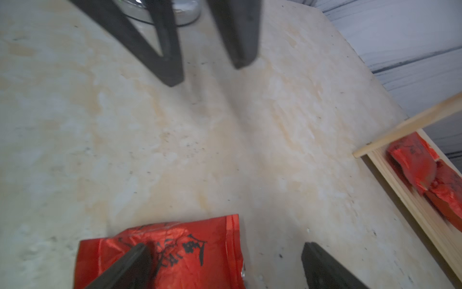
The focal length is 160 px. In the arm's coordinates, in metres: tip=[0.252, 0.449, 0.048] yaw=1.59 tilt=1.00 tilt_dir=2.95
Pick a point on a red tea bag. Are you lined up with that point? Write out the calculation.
Red tea bag: at (190, 248)
Spot straight below the gripper: (223, 246)
Error right in the image ≈ -0.021 m
Error up in the image ≈ -0.002 m
Image right, in the arm's axes = (cos(yaw), sin(yaw)) = (cos(1.59), sin(1.59)) = (-0.019, 1.000)
Image up, in the arm's axes = (-sin(yaw), cos(yaw)) = (-1.000, -0.019)
Move = error right · image right + error up · image up = -0.021 · (-0.019, 1.000) + (-0.002) · (-1.000, -0.019) = (0.002, -0.021) m
Target = tip + move = (0.252, 0.449) + (0.002, -0.021) = (0.254, 0.428) m
Length of the move = √(0.002² + (-0.021)²) = 0.021 m
Lined up (within 0.02 m)? 0.021 ≥ 0.02, so no
